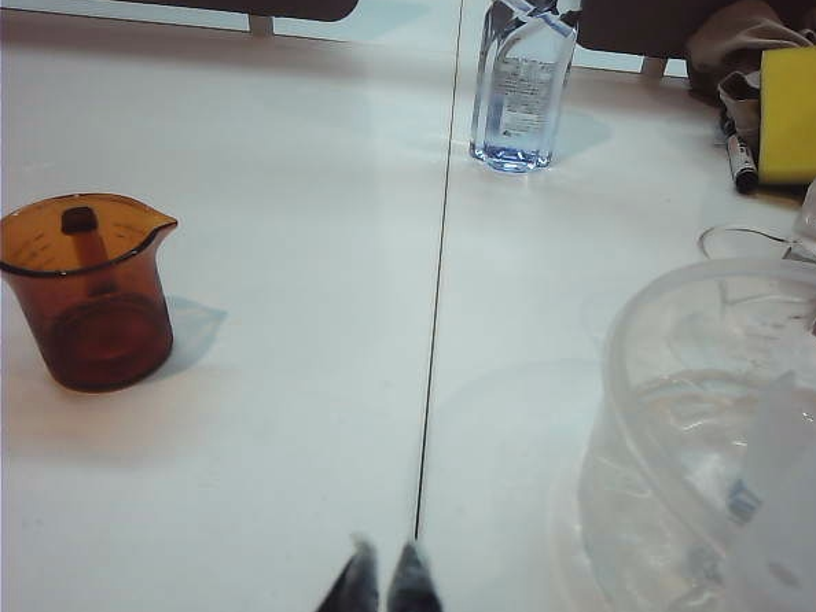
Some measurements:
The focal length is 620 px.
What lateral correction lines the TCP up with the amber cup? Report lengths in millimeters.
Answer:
131 to the left
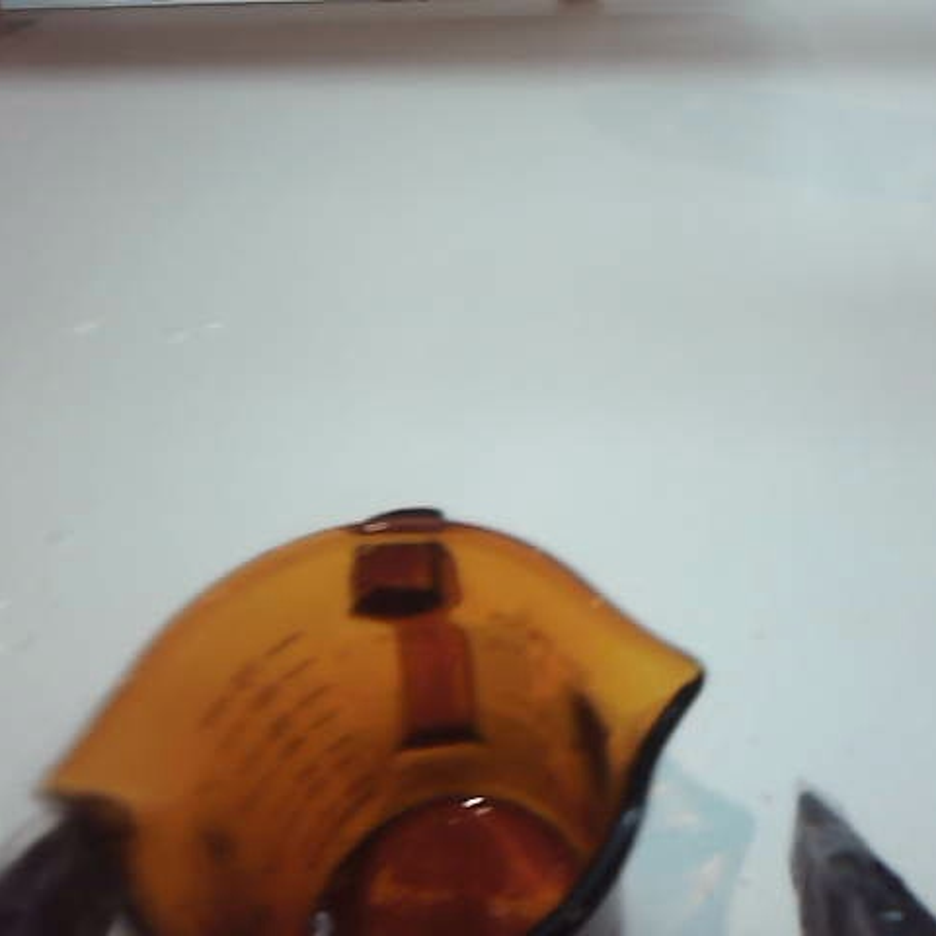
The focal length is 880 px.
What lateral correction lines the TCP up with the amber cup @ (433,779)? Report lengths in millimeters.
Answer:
7 to the left
